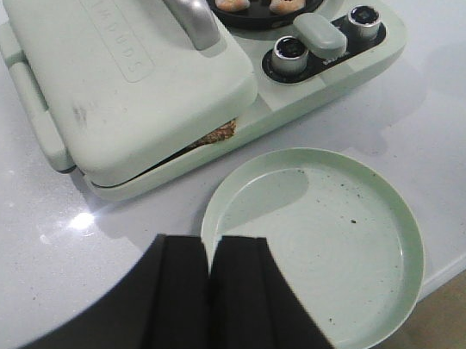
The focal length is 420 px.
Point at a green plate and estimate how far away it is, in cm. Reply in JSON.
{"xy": [340, 230], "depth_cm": 37.6}
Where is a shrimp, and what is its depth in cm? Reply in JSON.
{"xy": [231, 3], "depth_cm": 45.4}
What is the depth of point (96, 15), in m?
0.38
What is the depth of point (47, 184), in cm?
42.6
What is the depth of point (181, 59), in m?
0.35
